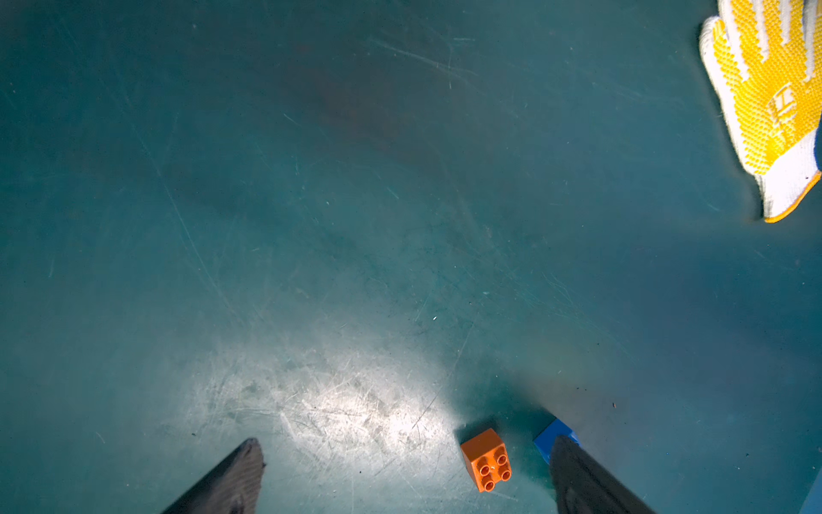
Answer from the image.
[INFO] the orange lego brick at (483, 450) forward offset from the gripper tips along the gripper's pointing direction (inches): 3.2
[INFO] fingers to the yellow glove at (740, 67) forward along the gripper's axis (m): 0.225
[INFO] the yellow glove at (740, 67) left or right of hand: right
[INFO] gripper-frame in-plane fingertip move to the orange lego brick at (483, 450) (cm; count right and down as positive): (6.1, 13.5)
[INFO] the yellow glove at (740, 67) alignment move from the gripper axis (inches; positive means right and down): (11.0, -4.8)
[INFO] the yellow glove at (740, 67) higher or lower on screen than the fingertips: higher
